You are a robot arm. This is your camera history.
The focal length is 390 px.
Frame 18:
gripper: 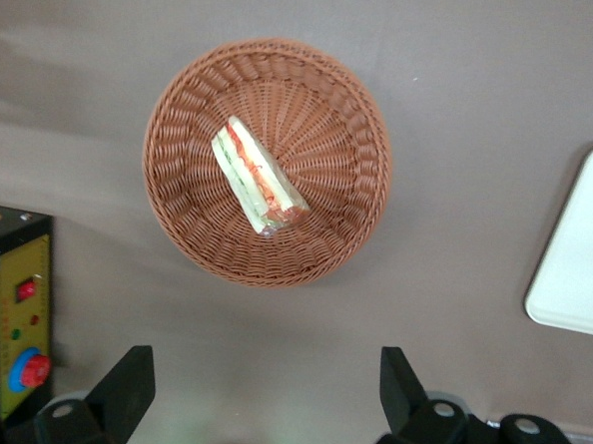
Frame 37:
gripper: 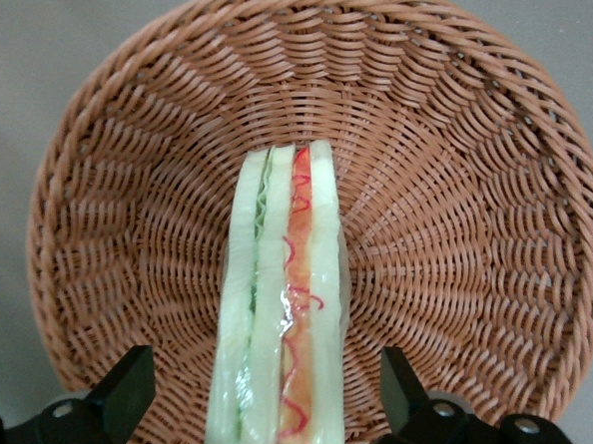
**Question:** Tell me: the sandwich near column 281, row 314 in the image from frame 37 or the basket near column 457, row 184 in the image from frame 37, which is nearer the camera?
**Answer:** The sandwich

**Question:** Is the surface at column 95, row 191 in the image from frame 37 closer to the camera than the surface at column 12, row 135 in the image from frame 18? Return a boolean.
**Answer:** True

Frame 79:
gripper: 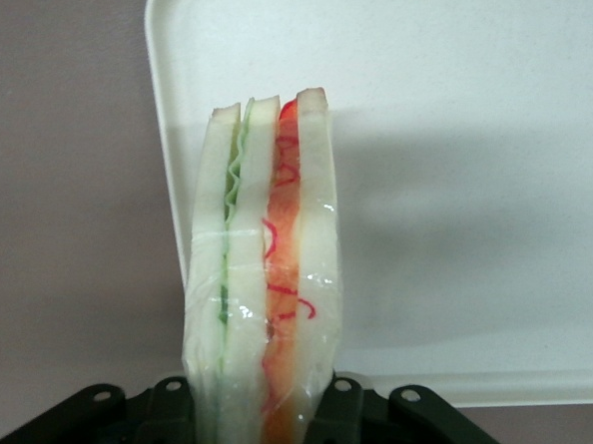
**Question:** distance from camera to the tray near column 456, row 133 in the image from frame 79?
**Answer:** 20.9 cm

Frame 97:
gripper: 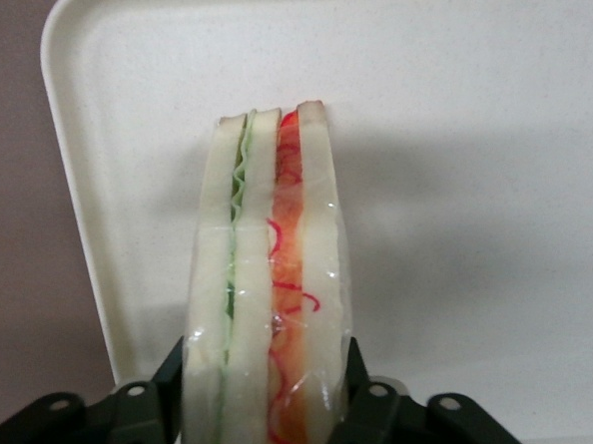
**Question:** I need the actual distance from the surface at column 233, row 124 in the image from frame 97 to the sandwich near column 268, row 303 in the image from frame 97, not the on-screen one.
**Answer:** 8.4 cm

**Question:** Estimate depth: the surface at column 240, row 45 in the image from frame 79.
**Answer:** 19.7 cm

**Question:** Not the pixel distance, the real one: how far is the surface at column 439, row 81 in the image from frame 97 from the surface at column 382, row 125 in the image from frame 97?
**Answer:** 3.0 cm

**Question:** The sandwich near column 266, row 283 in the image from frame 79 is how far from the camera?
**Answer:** 11.7 cm

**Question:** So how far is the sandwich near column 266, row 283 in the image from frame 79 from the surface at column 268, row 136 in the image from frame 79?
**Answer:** 5.9 cm

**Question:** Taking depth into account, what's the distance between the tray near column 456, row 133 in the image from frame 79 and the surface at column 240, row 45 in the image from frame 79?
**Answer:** 12.3 cm

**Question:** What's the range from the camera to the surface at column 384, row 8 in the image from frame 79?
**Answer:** 19.1 cm

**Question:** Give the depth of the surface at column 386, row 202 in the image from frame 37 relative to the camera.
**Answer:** 22.4 cm

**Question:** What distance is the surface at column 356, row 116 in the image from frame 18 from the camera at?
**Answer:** 45.9 cm

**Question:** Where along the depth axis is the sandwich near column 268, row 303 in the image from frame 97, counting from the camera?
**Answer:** 12.2 cm

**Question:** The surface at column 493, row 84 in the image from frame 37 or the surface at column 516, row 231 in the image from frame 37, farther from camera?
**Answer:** The surface at column 516, row 231 in the image from frame 37

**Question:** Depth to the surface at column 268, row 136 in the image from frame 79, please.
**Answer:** 14.7 cm

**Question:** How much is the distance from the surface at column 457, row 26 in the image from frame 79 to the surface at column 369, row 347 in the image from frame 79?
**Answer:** 19.2 cm

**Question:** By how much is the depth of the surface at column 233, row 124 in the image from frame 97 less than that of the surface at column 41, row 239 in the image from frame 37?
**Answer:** 3.3 cm

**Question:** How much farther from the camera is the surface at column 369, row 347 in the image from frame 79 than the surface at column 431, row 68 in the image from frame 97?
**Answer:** 8.4 cm

